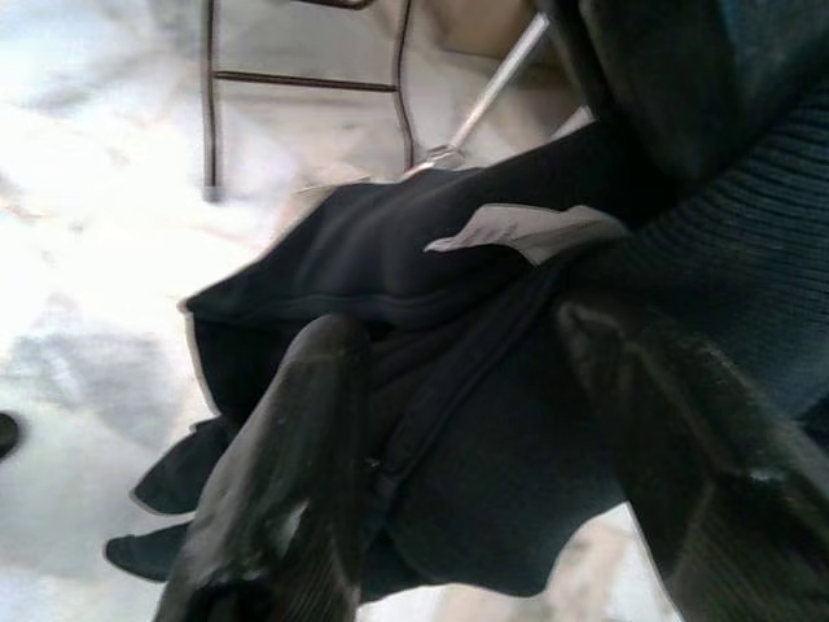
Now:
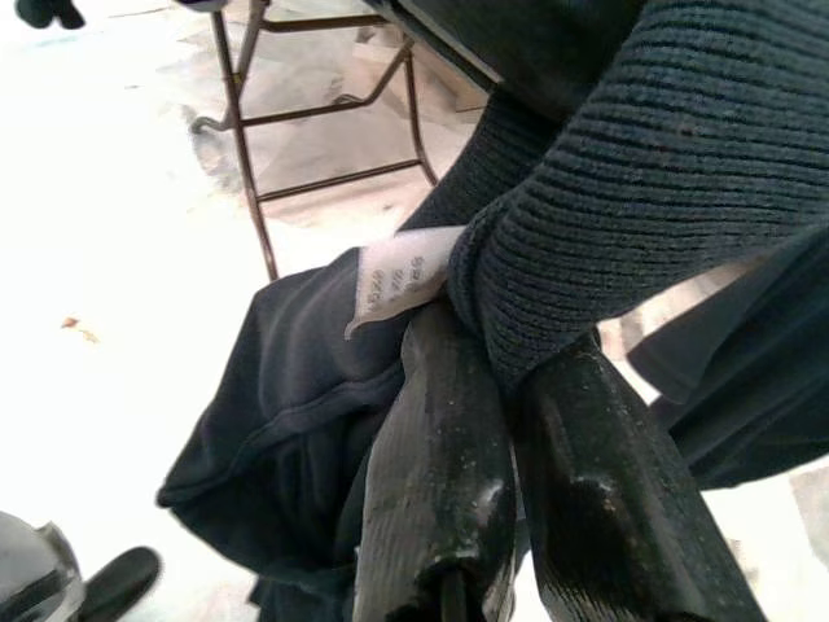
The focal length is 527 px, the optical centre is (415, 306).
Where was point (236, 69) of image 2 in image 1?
out of view
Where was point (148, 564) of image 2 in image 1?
[9, 431]
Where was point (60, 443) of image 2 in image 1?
out of view
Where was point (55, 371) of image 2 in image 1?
out of view
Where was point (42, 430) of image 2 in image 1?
out of view
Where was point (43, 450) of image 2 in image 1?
out of view
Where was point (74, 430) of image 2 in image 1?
out of view
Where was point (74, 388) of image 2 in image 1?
out of view
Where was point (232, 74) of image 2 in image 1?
out of view
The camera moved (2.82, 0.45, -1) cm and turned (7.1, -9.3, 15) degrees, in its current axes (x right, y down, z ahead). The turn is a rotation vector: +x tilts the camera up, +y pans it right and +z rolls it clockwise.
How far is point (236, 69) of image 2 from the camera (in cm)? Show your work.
Same point in image 1: out of view, so can't triangulate
Depth by eye ~ 93.1 cm
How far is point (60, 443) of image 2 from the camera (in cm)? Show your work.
Same point in image 1: out of view, so can't triangulate
Depth by eye ~ 84.7 cm
